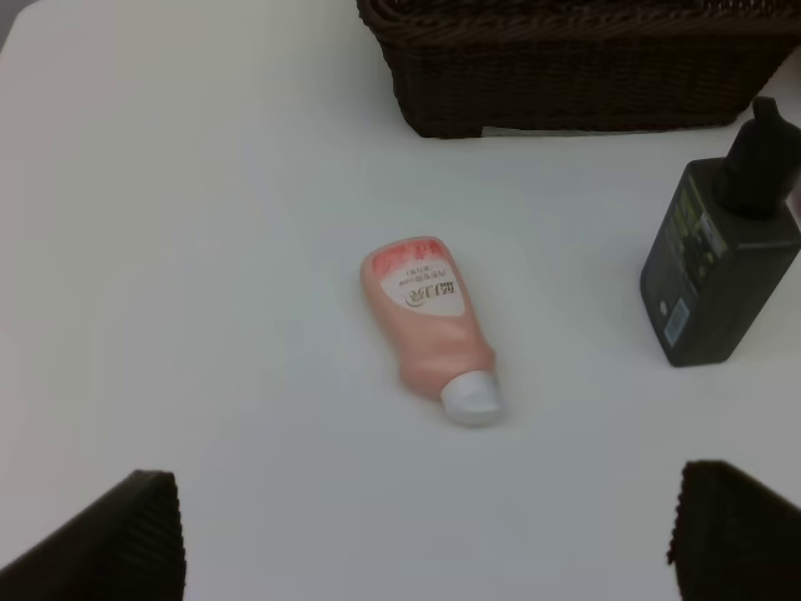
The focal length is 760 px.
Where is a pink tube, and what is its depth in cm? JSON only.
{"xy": [428, 324], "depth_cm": 40.0}
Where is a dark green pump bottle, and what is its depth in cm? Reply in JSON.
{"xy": [721, 269], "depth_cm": 35.3}
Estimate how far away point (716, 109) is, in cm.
51.7
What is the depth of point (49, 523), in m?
0.36
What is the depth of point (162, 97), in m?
0.54
